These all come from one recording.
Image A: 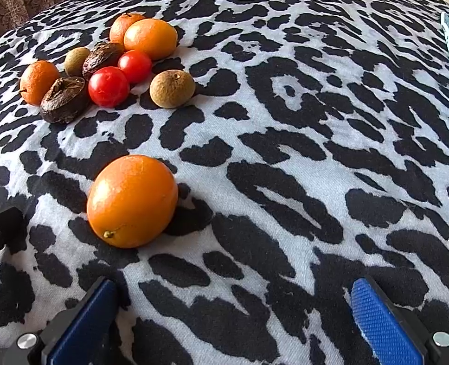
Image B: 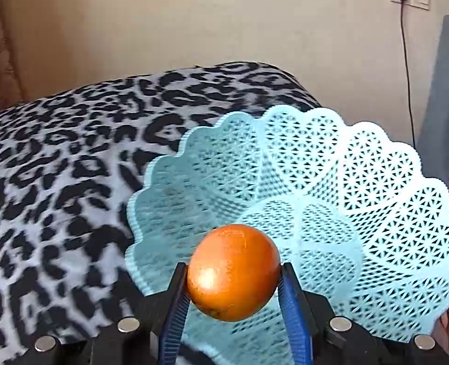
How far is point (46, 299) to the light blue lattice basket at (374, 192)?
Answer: approx. 28.4 cm
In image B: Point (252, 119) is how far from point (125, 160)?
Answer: approx. 14.5 cm
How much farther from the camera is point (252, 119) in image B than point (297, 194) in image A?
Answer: 11.4 cm
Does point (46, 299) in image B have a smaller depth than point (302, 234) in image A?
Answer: no
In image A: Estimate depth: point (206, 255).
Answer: approx. 11.6 cm
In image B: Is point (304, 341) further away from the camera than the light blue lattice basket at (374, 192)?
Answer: no
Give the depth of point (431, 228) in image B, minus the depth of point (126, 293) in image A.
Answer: 5.4 cm
